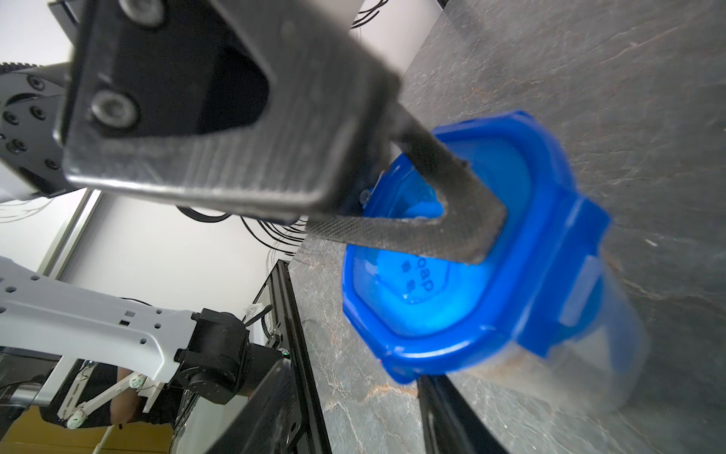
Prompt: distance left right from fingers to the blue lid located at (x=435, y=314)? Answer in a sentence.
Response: The left/right gap between the gripper fingers and the blue lid located at (x=435, y=314) measures 2.2 cm right.

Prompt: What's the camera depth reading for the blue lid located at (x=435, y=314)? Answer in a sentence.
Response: The depth at the blue lid located at (x=435, y=314) is 7.0 cm.

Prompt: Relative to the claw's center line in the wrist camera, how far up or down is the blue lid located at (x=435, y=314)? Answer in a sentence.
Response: The tool-frame vertical offset from the gripper line to the blue lid located at (x=435, y=314) comes out to 3.6 cm up.

